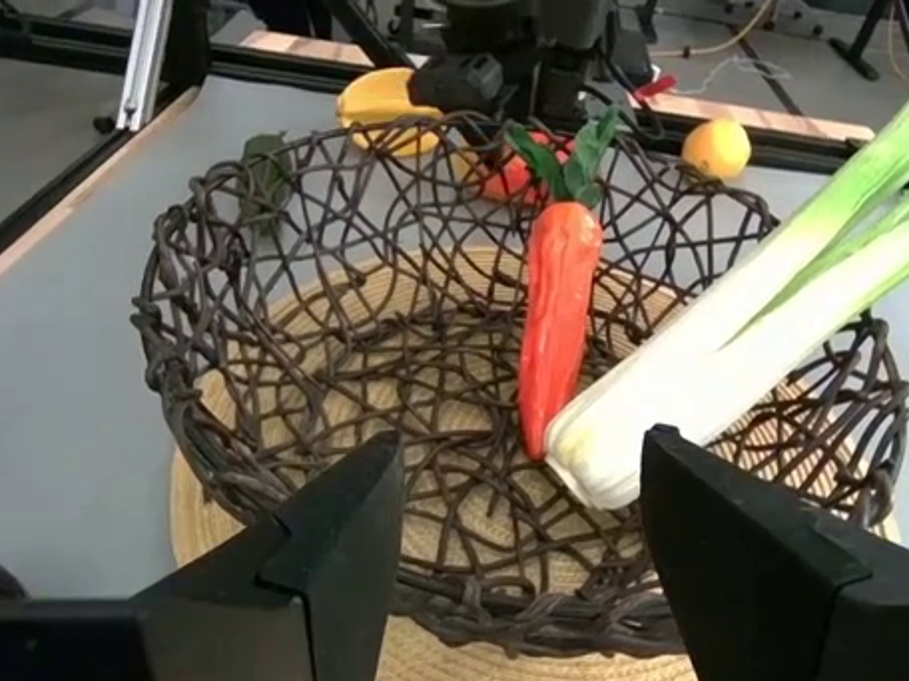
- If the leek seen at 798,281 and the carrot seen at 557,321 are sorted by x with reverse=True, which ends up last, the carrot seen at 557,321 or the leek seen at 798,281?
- the carrot
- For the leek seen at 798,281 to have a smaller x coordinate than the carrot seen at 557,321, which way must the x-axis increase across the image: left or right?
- left
